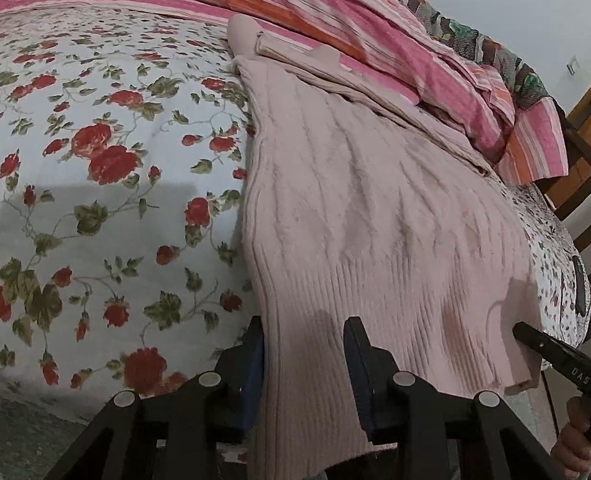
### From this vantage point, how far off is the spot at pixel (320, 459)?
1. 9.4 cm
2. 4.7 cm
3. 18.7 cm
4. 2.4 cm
1. 9.4 cm

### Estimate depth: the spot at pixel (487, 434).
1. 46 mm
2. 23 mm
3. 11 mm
1. 46 mm

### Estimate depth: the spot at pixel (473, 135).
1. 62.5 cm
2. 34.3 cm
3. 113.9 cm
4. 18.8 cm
1. 62.5 cm

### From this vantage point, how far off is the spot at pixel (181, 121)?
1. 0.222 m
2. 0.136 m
2. 0.136 m

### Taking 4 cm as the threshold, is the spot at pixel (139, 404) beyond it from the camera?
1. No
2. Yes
2. Yes

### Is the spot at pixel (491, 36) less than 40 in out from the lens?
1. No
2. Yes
2. Yes

